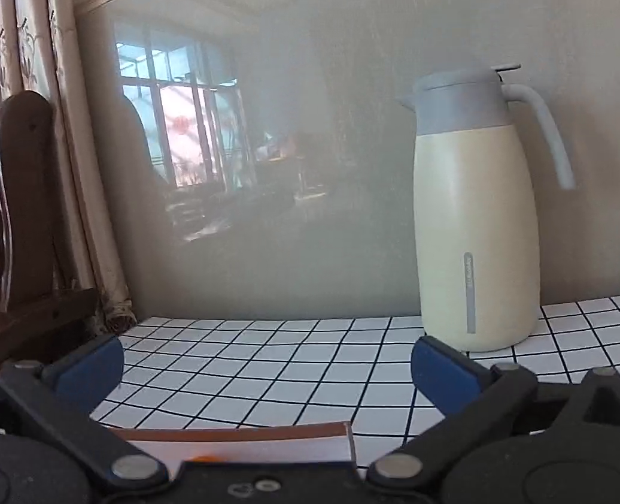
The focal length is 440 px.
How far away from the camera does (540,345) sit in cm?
40.0

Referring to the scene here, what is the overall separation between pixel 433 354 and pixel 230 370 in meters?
0.39

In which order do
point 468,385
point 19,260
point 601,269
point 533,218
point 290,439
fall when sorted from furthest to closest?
1. point 19,260
2. point 601,269
3. point 533,218
4. point 290,439
5. point 468,385

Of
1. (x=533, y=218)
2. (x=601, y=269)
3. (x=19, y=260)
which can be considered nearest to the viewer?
(x=533, y=218)

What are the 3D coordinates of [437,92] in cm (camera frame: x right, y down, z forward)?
(12.1, -14.7, 38.8)

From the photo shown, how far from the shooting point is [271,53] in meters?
0.55

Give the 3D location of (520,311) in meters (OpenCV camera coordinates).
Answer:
(0.209, 0.060, 0.406)

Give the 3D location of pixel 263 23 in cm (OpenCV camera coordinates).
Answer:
(-5.8, -30.7, 54.4)

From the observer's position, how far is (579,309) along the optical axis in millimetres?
451

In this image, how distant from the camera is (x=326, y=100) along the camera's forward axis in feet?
1.79

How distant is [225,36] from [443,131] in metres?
0.35

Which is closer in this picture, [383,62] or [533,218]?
[533,218]

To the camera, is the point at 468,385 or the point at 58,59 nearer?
the point at 468,385

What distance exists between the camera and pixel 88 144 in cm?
64.4

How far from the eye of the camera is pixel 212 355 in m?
0.52

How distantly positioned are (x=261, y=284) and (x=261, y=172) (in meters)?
0.16

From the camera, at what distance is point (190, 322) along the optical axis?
2.083ft

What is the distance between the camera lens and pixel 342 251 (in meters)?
0.58

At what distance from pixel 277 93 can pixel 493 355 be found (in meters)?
0.41

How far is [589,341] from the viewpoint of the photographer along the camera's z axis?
0.38 m

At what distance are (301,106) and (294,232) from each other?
0.17m

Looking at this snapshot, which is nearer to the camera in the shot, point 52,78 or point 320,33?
point 320,33

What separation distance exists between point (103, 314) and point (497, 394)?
72.6 centimetres
